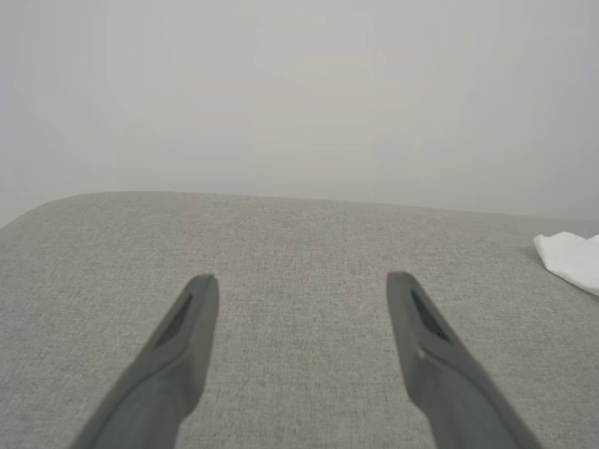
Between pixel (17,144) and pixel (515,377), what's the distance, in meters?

0.649 meters

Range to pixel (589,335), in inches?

10.8 inches

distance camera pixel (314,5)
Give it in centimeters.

48.3 centimeters

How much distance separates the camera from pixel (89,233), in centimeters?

38.6 centimeters

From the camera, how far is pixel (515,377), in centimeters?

24.4 centimeters

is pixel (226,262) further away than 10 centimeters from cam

yep

